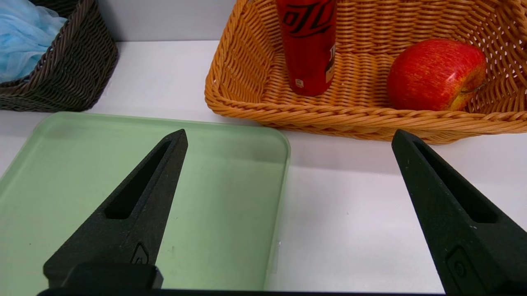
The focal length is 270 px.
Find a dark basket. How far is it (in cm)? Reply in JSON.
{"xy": [70, 74], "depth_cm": 35.9}
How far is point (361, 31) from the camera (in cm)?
33.9
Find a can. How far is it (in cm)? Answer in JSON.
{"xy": [308, 49], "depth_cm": 28.3}
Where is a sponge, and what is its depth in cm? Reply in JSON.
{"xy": [20, 37], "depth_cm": 36.9}
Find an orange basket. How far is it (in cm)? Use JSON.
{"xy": [247, 82], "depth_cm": 32.7}
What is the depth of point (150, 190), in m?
0.082
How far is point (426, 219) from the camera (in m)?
0.091
